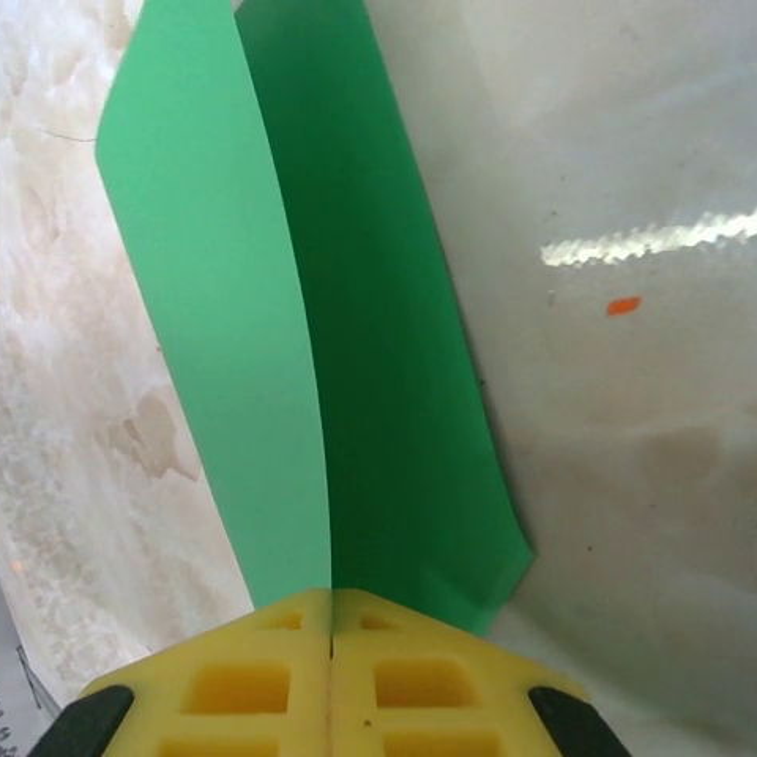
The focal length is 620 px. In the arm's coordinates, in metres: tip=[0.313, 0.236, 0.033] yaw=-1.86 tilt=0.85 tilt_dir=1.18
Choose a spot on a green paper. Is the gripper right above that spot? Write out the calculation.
Green paper: at (428, 536)
Where the gripper would land: (420, 565)
Error right in the image ~ 0.000 m
Error up in the image ~ 0.005 m
Image right, in the arm's axes = (cos(yaw), sin(yaw)) = (cos(-1.86), sin(-1.86)) = (-0.285, -0.958)
Image up, in the arm's axes = (-sin(yaw), cos(yaw)) = (0.958, -0.285)
Move = error right * image right + error up * image up = 0.000 * (-0.285, -0.958) + 0.005 * (0.958, -0.285) = (0.005, -0.001) m
Goal = tip + move = (0.313, 0.236) + (0.005, -0.001) = (0.318, 0.235) m
Distance to move = sqrt(0.005**2 + (-0.001)**2) = 0.005 m
Lined up (within 0.02 m)? 0.005 < 0.02, so yes
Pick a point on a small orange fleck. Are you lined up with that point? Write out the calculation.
Small orange fleck: at (623, 306)
Where the gripper would land: (420, 565)
Error right in the image ~ 0.025 m
Error up in the image ~ 0.049 m
Image right, in the arm's axes = (cos(yaw), sin(yaw)) = (cos(-1.86), sin(-1.86)) = (-0.285, -0.958)
Image up, in the arm's axes = (-sin(yaw), cos(yaw)) = (0.958, -0.285)
Move = error right * image right + error up * image up = 0.025 * (-0.285, -0.958) + 0.049 * (0.958, -0.285) = (0.040, -0.038) m
Goal = tip + move = (0.313, 0.236) + (0.040, -0.038) = (0.353, 0.198) m
Distance to move = sqrt(0.040**2 + (-0.038)**2) = 0.055 m
Lined up (within 0.02 m)? 0.055 >= 0.02, so no
